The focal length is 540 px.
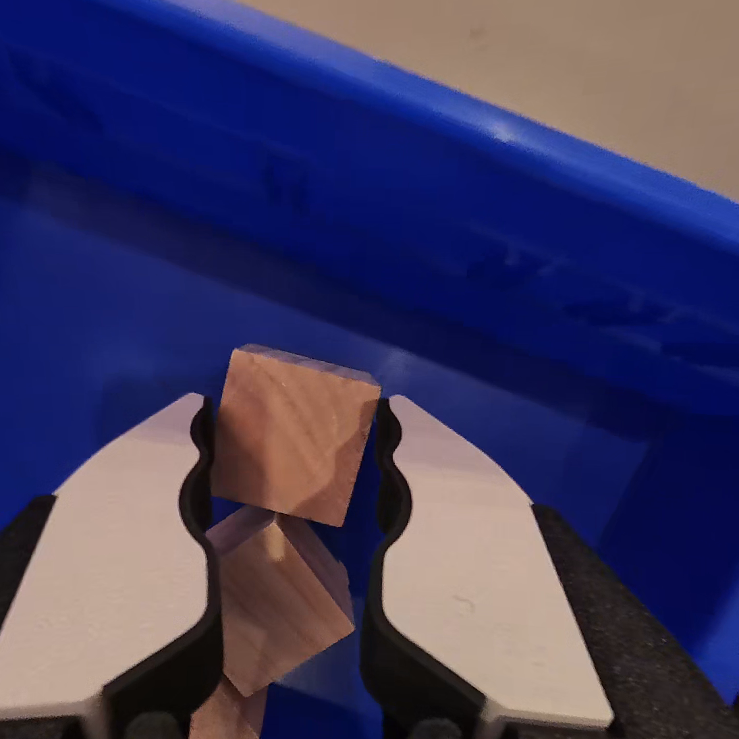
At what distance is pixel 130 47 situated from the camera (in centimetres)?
8.0

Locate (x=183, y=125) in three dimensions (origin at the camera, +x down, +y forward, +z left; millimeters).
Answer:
(-43, 101, 35)

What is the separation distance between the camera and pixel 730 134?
0.182 metres

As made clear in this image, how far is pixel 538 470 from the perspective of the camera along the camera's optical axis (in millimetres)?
184

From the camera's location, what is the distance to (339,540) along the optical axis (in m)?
0.179

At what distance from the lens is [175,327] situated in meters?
0.170

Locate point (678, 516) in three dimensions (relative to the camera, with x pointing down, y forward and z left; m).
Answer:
(0.045, 0.166, -0.087)

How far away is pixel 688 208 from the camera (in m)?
0.078

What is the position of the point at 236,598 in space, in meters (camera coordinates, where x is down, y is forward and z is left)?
(0.063, 0.136, 0.037)

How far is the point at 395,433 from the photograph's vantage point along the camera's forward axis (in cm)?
11.6

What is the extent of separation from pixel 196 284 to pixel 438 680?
0.139 metres

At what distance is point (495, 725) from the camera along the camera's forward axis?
6.0 centimetres

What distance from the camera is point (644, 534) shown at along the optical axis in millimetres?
173
